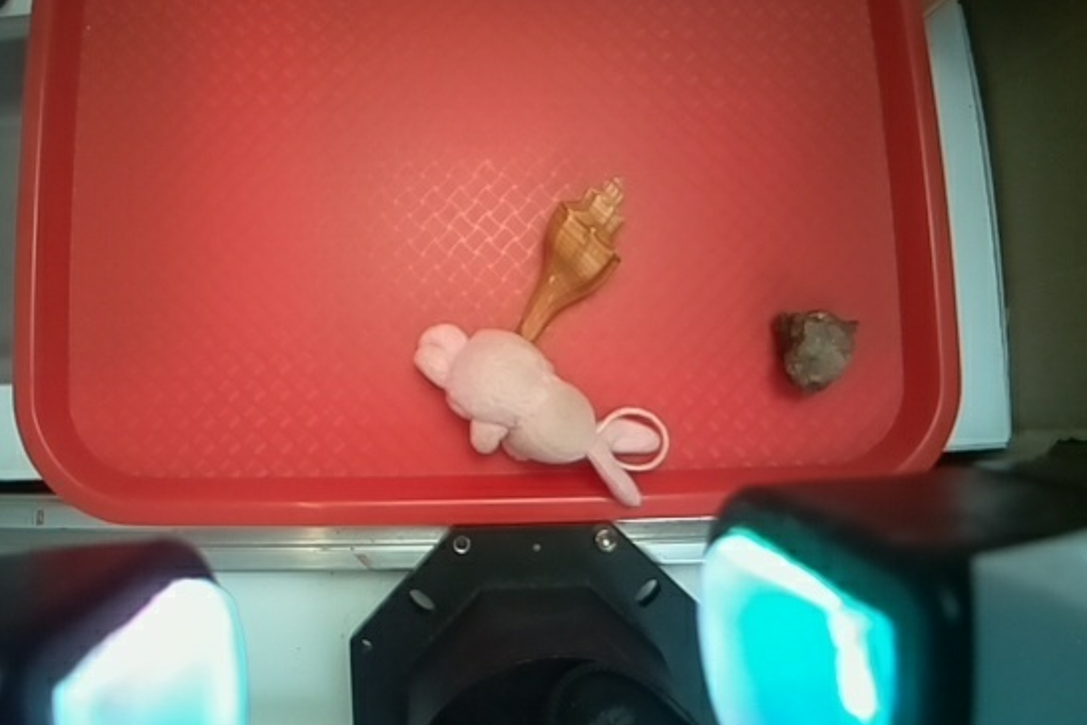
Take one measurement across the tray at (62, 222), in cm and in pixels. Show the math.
Real size ≈ 40.4 cm
Edge pixels: (20, 195), (944, 195)
Size in pixels = 944 - 20 = 924 px
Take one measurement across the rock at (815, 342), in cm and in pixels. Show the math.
Real size ≈ 3.3 cm
Edge pixels: (815, 311), (815, 393)
Size in pixels = 393 - 311 = 82 px
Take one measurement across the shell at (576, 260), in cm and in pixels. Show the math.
Real size ≈ 2.9 cm
Edge pixels: (543, 251), (612, 271)
Size in pixels = sqrt((612 - 543)^2 + (271 - 251)^2) = 72 px
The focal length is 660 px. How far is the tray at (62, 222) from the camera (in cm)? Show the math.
Distance = focal length * real size / size in pixels = 660 * 40.4 / 924 = 28.9 cm
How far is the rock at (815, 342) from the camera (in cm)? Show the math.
Distance = focal length * real size / size in pixels = 660 * 3.3 / 82 = 26.6 cm
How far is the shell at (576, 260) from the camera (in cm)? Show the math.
Distance = focal length * real size / size in pixels = 660 * 2.9 / 72 = 26.6 cm
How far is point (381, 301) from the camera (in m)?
0.28
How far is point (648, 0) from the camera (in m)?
0.29
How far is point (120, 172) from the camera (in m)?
0.29
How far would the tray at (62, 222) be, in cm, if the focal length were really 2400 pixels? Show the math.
Distance = focal length * real size / size in pixels = 2400 * 40.4 / 924 = 104.9 cm
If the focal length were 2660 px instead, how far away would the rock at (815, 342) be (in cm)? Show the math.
Distance = focal length * real size / size in pixels = 2660 * 3.3 / 82 = 107.0 cm
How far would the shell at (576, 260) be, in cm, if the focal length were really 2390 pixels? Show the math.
Distance = focal length * real size / size in pixels = 2390 * 2.9 / 72 = 96.3 cm
